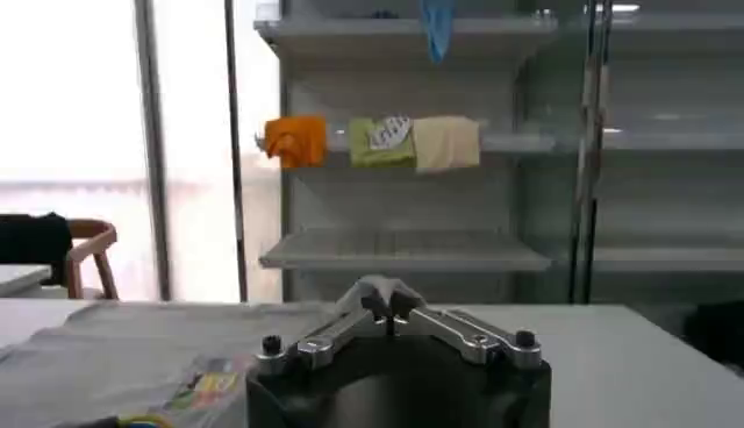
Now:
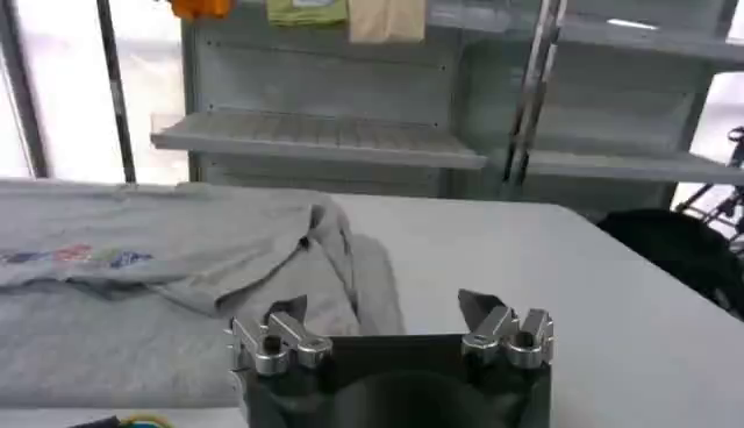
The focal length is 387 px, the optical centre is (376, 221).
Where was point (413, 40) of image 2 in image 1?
[470, 165]
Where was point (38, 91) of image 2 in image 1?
[170, 225]
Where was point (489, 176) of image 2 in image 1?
[556, 276]
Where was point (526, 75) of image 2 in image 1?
[576, 184]
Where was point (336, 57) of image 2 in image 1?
[405, 180]
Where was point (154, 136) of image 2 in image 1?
[261, 258]
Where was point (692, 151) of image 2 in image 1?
out of view
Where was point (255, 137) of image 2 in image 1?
[341, 254]
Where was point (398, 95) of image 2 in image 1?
[461, 207]
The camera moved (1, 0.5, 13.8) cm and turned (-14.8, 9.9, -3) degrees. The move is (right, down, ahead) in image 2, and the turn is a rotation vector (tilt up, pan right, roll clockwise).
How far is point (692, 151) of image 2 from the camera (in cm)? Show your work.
Match in image 1: out of view, so can't triangulate
Depth by eye ≈ 159.3 cm
